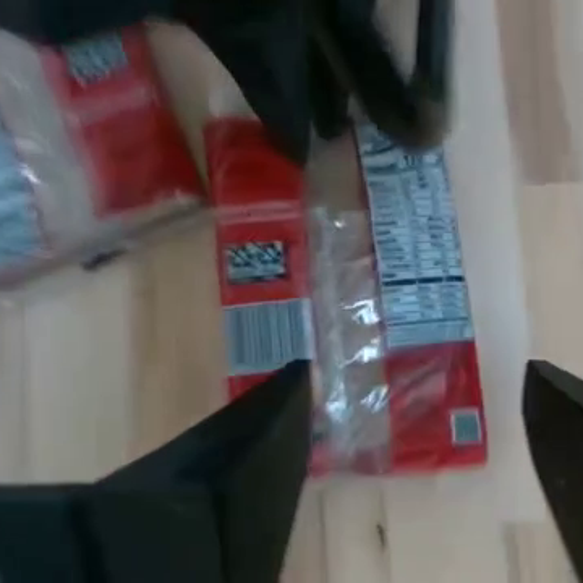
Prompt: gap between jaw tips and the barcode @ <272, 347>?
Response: 8.9 cm

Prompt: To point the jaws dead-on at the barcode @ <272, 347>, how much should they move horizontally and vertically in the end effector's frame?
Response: Left 4.4 cm, then down 2.8 cm

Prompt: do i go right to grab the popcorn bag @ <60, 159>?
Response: No

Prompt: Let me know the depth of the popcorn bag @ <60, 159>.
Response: 21.3 cm

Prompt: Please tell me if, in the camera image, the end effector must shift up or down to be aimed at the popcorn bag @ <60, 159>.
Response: Up

